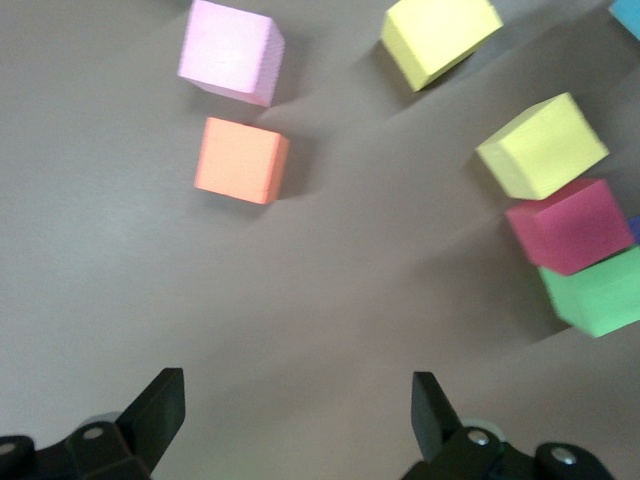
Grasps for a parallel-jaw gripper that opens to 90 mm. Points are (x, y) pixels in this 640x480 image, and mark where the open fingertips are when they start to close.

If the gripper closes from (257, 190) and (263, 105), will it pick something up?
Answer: No

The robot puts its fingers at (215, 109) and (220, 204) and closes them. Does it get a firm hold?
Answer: Yes

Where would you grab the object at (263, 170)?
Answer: [[242, 203], [244, 119]]

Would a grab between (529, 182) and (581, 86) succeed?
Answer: No

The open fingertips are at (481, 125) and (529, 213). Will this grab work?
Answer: Yes

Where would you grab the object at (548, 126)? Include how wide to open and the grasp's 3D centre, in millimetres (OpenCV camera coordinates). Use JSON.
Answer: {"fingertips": [[510, 107], [579, 177]], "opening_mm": 85, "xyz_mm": [188, -86, 326]}

